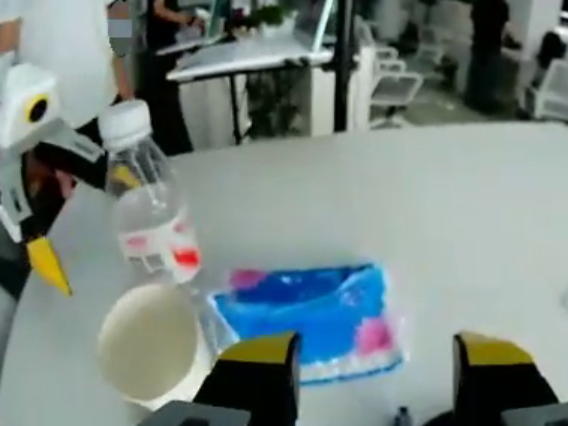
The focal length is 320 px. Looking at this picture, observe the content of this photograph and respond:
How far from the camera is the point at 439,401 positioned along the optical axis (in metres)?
0.17

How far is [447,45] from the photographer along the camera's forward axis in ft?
10.10

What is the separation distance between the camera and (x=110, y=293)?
0.28 metres

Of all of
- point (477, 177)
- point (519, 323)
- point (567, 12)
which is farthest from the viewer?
point (567, 12)

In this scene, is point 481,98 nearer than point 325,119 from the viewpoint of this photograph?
No

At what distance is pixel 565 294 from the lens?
0.692 feet

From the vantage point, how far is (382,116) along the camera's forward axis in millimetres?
2122

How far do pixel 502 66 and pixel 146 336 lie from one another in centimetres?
367.0

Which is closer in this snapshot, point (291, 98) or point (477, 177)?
point (477, 177)

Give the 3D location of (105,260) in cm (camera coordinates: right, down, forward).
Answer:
(-21.0, 5.4, 32.2)

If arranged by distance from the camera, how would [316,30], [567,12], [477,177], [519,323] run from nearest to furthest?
[519,323]
[477,177]
[316,30]
[567,12]

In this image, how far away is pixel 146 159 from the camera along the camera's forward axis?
0.571 ft

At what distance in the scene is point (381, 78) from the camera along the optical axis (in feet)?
6.26

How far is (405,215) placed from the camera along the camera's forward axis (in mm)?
346

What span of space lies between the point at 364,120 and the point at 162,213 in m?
2.00

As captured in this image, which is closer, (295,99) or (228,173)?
(228,173)

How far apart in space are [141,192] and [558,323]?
13.34 inches

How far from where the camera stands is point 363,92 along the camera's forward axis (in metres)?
1.80

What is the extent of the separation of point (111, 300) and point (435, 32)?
4.19m

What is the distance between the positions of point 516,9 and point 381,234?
3655mm

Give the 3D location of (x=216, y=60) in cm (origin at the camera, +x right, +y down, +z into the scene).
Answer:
(-12.5, -24.5, 48.0)

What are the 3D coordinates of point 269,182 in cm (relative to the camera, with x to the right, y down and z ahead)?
(-2.1, -4.1, 43.0)

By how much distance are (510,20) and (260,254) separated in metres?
3.72
